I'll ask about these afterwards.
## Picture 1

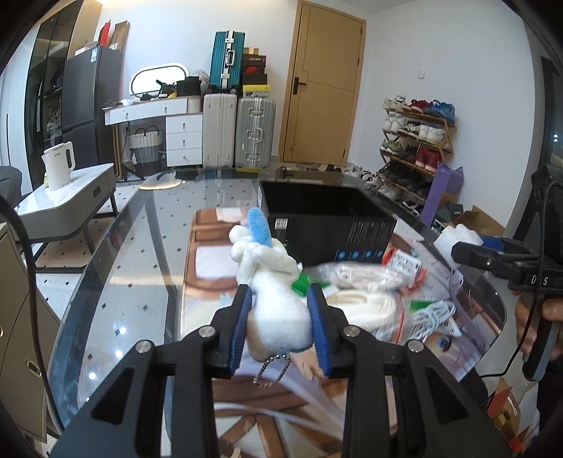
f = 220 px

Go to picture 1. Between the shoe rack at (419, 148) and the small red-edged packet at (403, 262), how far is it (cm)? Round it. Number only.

161

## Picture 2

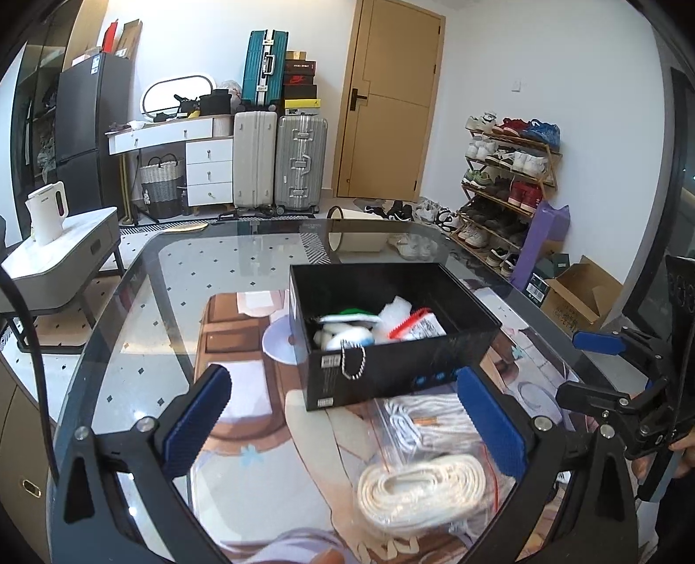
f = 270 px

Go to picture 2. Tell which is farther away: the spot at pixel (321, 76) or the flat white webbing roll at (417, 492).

spot at pixel (321, 76)

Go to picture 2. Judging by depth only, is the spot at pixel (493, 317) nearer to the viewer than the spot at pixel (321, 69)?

yes

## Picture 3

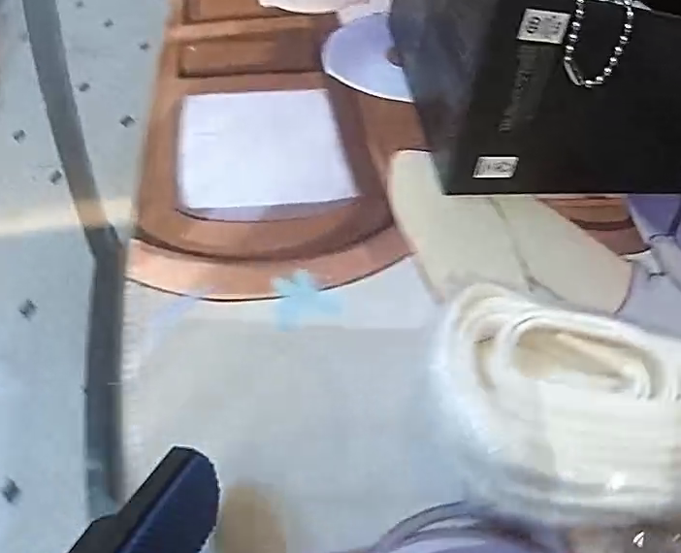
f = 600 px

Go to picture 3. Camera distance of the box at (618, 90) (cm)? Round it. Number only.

16

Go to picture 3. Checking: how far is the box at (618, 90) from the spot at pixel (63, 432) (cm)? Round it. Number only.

18

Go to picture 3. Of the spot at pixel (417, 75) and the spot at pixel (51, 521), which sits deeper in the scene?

spot at pixel (417, 75)

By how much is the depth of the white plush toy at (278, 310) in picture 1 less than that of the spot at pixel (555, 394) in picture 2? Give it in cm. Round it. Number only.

13

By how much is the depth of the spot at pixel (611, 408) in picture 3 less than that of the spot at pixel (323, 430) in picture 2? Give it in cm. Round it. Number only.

7

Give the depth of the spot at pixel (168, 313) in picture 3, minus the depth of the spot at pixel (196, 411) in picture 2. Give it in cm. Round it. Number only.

9

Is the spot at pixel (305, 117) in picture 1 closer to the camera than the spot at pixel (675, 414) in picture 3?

no

